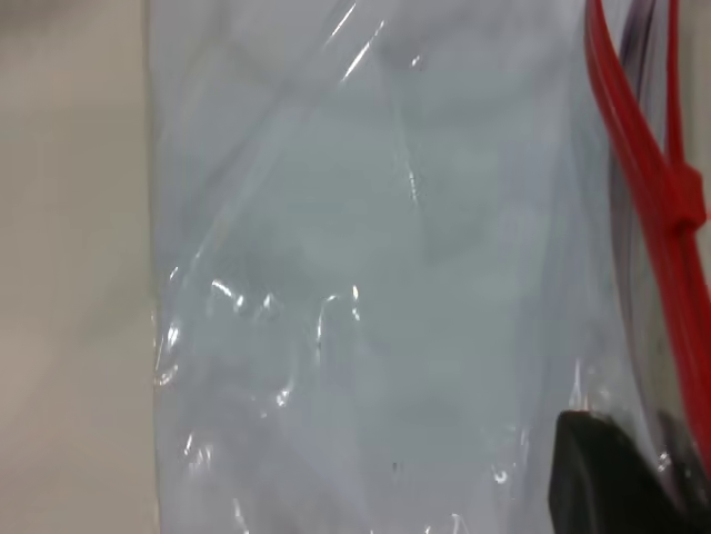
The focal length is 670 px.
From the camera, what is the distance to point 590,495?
0.096 meters

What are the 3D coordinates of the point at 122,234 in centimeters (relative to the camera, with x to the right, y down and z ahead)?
(-9.9, -1.7, 29.7)

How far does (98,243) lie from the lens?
0.302 m

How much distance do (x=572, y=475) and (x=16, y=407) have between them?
256 millimetres

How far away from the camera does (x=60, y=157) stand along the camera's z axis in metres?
0.334

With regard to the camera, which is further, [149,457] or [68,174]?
[68,174]

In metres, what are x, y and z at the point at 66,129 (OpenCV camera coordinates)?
(-0.141, -0.071, 0.339)

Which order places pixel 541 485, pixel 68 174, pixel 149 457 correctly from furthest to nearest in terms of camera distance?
1. pixel 68 174
2. pixel 149 457
3. pixel 541 485

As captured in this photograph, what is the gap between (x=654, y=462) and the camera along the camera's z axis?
120mm

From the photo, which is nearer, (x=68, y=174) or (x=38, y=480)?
(x=38, y=480)

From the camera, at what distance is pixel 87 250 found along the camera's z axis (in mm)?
303

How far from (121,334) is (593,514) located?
22.6 cm

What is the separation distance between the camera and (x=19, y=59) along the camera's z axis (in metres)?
0.376

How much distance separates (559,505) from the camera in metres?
0.119

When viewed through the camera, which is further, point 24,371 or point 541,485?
point 24,371

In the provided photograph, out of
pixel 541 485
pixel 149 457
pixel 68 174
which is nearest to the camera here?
pixel 541 485

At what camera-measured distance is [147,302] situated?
280 millimetres

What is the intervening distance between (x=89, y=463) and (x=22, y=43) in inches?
9.68

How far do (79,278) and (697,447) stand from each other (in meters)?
0.259

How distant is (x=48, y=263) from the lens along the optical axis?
0.311 metres

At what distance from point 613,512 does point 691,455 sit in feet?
0.086

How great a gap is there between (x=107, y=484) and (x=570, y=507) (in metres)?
0.200

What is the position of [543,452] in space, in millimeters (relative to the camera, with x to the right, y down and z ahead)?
(51, 47, 178)
